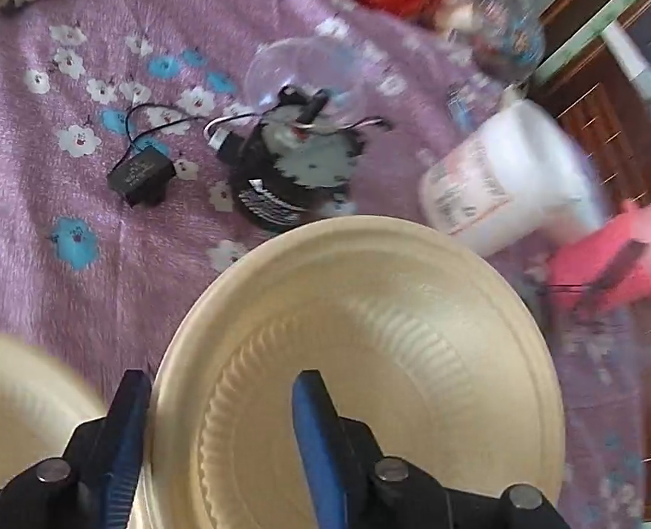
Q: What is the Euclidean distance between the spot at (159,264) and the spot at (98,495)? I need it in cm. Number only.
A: 17.3
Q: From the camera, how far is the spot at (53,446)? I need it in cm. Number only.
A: 16.1
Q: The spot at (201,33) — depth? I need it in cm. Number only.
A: 30.7
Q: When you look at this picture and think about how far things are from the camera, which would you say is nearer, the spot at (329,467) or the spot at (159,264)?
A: spot at (329,467)
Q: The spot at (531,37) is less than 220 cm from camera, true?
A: yes
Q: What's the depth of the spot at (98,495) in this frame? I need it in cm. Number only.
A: 6.7
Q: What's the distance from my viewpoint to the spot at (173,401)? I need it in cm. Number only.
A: 10.8
